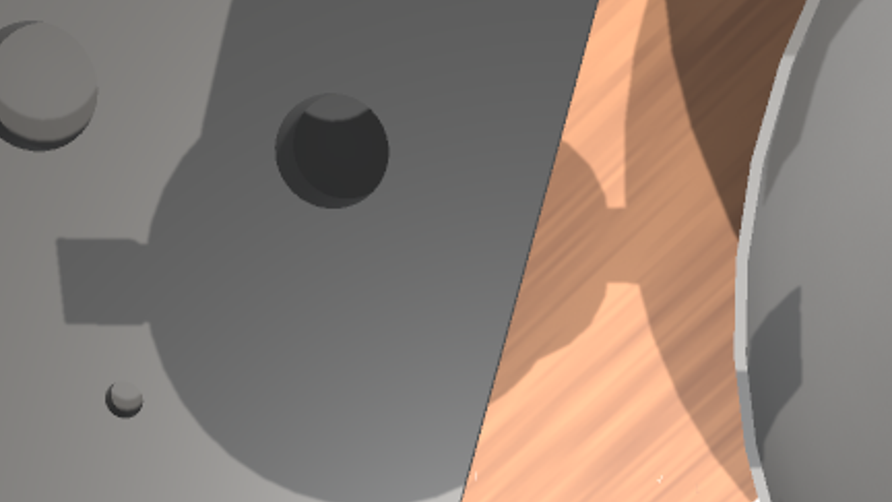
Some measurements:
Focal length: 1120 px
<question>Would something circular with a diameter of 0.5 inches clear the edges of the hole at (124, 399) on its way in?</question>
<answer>No.</answer>
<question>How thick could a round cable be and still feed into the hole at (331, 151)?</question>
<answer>0.9 inches.</answer>
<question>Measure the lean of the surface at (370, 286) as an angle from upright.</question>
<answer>90 deg.</answer>
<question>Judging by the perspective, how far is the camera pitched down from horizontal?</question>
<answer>81 deg.</answer>
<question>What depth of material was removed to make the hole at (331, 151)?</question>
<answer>0.7 inches.</answer>
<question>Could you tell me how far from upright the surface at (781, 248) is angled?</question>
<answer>33 deg.</answer>
